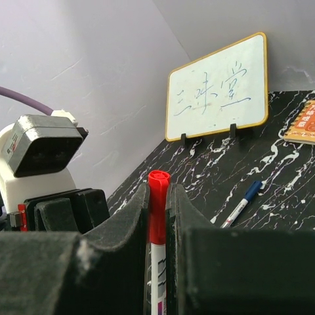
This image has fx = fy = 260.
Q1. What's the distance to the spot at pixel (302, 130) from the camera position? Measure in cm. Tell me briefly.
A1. Roughly 44.3 cm.

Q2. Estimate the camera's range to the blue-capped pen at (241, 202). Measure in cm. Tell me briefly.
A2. Estimated at 41.9 cm.

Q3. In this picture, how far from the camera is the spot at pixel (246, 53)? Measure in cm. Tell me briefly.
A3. 56.5 cm, roughly.

